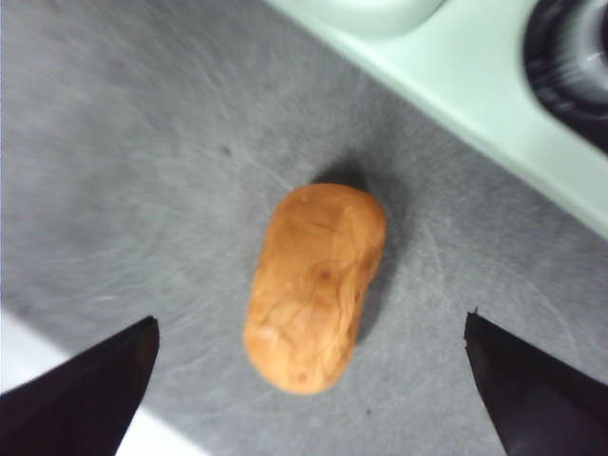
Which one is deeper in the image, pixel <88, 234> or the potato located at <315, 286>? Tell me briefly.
Looks like pixel <88, 234>.
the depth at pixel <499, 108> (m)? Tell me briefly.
About 0.140 metres from the camera.
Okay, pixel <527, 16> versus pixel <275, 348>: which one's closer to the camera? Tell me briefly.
pixel <527, 16>
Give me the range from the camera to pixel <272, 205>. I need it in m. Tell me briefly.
I'd say 0.210 metres.
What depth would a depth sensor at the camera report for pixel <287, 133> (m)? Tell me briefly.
About 0.204 metres from the camera.
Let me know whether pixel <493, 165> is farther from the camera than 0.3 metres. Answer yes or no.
no
